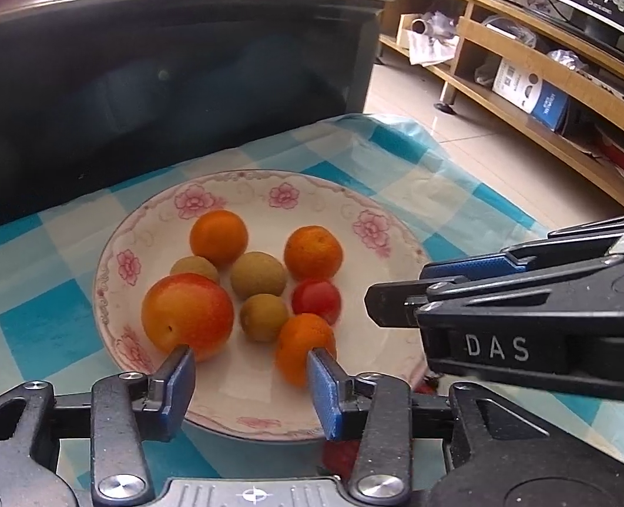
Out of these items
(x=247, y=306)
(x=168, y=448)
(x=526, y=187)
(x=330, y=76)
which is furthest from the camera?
(x=526, y=187)

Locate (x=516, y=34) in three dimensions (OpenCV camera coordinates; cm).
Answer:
(53.9, -55.1, 94.2)

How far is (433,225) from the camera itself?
0.309m

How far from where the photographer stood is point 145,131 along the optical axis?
28.6 cm

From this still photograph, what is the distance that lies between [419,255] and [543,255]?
0.087 m

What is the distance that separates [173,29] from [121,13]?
39 mm

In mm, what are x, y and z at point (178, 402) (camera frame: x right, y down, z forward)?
(-35, 40, 109)

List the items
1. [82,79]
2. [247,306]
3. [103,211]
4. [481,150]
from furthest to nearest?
1. [481,150]
2. [103,211]
3. [82,79]
4. [247,306]

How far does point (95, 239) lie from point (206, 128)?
0.123m

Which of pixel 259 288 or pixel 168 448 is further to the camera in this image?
pixel 259 288

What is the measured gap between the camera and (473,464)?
0.212ft

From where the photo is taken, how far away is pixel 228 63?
29.7 centimetres

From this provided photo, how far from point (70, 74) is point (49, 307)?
143 mm

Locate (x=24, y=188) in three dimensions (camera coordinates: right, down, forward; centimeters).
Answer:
(-18.8, -4.4, 24.5)

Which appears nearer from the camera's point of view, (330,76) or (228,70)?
(228,70)

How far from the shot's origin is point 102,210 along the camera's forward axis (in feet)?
0.886

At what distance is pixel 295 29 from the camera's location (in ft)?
1.023

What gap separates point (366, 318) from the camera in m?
0.233

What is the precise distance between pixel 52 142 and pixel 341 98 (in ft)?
0.843

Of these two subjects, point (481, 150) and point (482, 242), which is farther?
point (481, 150)

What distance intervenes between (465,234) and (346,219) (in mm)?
97

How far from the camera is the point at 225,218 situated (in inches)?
9.15

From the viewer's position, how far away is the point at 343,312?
0.236 m
